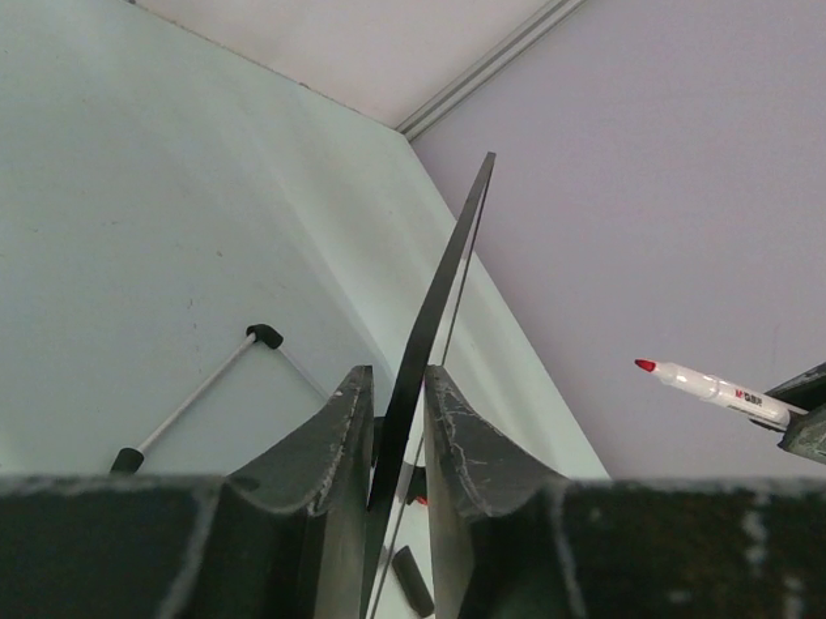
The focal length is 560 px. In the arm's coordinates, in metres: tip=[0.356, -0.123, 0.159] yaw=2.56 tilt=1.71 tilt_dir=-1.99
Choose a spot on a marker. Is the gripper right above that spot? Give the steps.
Marker: pixel (707, 387)
Going straight down, the gripper lands at: (91, 576)
Offset right in the image ≈ 0.100 m
Offset up in the image ≈ 0.032 m
Image right, in the arm's axes = (cos(yaw), sin(yaw)) = (cos(2.56), sin(2.56)) = (-0.836, 0.549)
Image up, in the arm's axes = (-sin(yaw), cos(yaw)) = (-0.549, -0.836)
Move = offset right × image right + offset up × image up = 0.100 × (-0.836, 0.549) + 0.032 × (-0.549, -0.836) = (-0.101, 0.028) m
Goal = tip + move = (0.356, -0.123) + (-0.101, 0.028) = (0.255, -0.095) m
Length of the move = √((-0.101)² + 0.028²) = 0.105 m
Lined up (within 0.02 m)? 0.105 ≥ 0.02, so no
